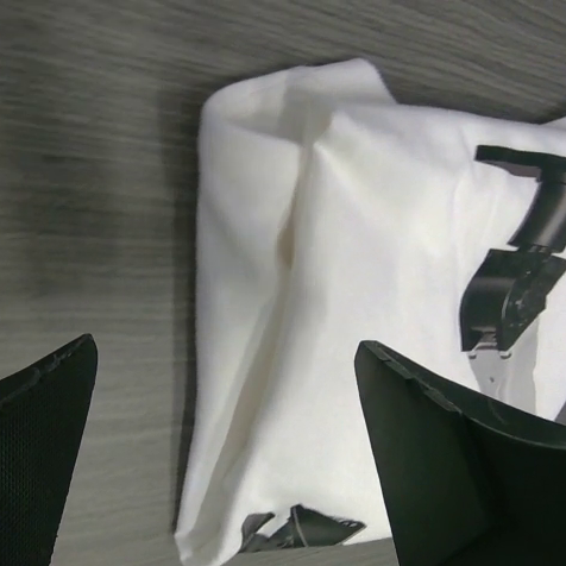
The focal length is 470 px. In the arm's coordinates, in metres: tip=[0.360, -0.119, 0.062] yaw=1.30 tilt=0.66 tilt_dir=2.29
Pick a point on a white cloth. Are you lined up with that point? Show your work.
White cloth: pixel (351, 213)
Spot straight below the gripper: (183, 296)
Gap right in the image ≈ 0.055 m
Gap up in the image ≈ 0.036 m
Image right, in the arm's axes = (cos(yaw), sin(yaw)) = (cos(1.30), sin(1.30)) = (0.267, 0.964)
Image up, in the arm's axes = (-sin(yaw), cos(yaw)) = (-0.964, 0.267)
Move = gap right · image right + gap up · image up = 0.055 · (0.267, 0.964) + 0.036 · (-0.964, 0.267) = (-0.020, 0.063) m
New position = tip + move = (0.360, -0.119) + (-0.020, 0.063) = (0.340, -0.056) m
Length of the move = √((-0.020)² + 0.063²) = 0.066 m
Lined up (within 0.02 m)? 0.066 ≥ 0.02, so no
